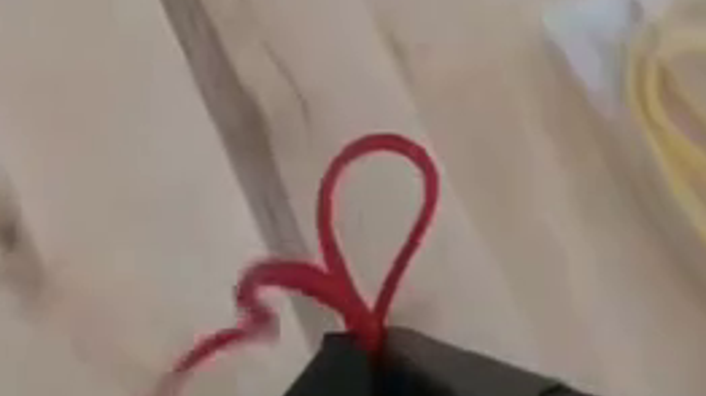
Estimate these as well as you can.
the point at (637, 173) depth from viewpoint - 201 millimeters
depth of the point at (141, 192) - 188 millimeters
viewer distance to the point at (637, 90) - 207 millimeters
